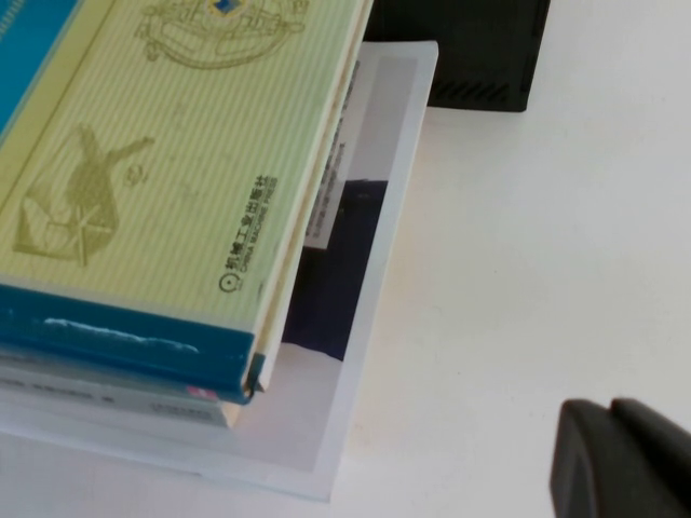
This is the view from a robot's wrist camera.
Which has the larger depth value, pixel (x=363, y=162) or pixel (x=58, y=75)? Pixel (x=363, y=162)
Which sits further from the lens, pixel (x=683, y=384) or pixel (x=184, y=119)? Pixel (x=683, y=384)
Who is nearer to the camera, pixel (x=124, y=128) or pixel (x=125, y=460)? Pixel (x=124, y=128)
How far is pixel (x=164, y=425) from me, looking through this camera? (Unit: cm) 25.5 cm
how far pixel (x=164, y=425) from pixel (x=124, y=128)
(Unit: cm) 11.3 cm
